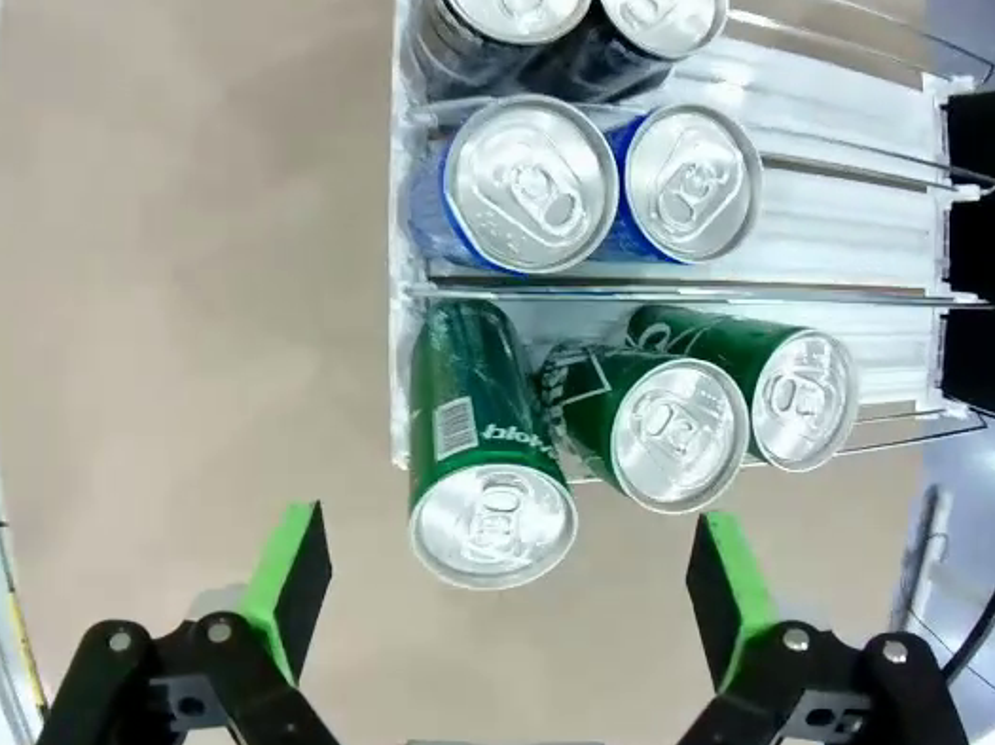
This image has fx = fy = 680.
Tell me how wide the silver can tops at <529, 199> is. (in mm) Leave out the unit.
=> 51
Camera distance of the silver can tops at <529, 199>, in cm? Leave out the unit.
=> 19.3
